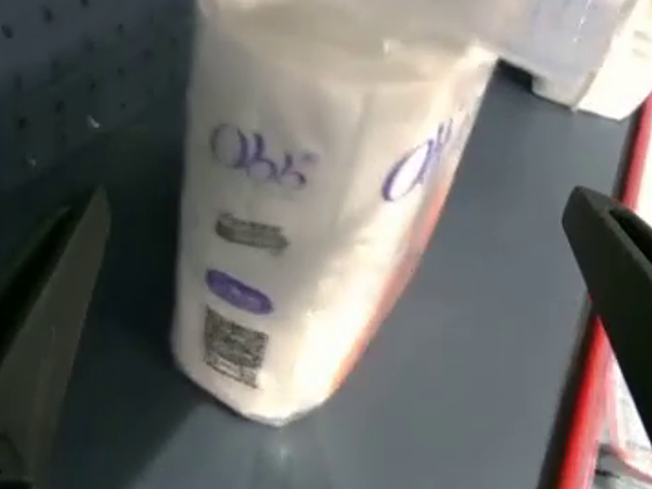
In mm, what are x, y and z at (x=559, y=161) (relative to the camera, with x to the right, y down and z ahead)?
(161, -57, 424)

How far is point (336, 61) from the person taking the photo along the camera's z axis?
139mm

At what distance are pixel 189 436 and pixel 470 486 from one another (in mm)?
115

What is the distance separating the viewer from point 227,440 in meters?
0.240

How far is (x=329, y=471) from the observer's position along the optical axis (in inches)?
9.43

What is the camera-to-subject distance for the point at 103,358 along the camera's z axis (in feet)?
0.835

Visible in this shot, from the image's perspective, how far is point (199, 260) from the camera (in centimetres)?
19.5

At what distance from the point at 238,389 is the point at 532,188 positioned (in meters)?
0.251

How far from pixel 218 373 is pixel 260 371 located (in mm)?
21

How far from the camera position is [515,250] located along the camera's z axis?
35.4 centimetres

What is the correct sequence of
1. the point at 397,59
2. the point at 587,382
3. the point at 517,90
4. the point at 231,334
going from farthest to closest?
1. the point at 517,90
2. the point at 587,382
3. the point at 231,334
4. the point at 397,59

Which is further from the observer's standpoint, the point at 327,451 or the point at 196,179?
the point at 327,451

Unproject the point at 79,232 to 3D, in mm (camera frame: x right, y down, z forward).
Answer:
(-45, -2, 106)

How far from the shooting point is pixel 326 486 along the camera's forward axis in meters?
0.235

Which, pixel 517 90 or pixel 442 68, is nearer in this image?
pixel 442 68

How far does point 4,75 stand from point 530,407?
0.976ft

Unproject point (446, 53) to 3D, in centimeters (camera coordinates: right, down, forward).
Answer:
(3.0, -4.7, 15.0)

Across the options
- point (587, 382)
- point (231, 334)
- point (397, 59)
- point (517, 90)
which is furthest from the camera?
point (517, 90)

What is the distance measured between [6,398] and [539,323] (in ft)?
0.940

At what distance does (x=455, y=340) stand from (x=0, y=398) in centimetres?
25.0

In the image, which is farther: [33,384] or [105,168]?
[105,168]

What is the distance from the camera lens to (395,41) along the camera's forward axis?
0.473 ft

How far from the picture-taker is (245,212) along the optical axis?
0.558ft
